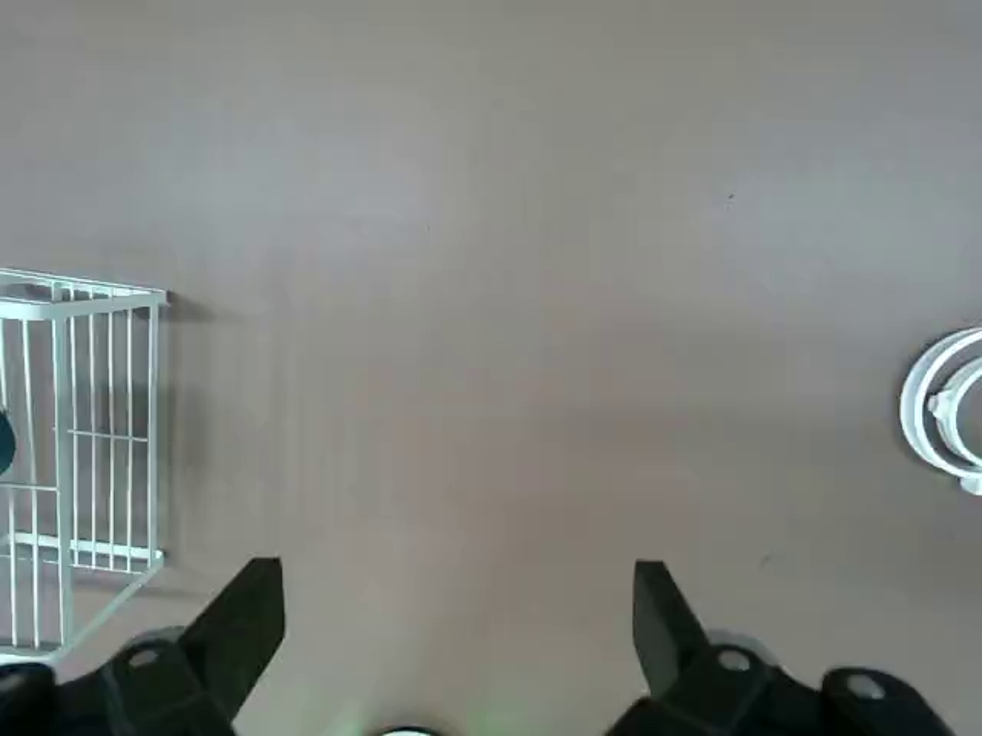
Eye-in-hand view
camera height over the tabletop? 61.1 cm
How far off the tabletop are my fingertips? 46.8 cm
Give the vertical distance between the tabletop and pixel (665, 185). 0.0 cm
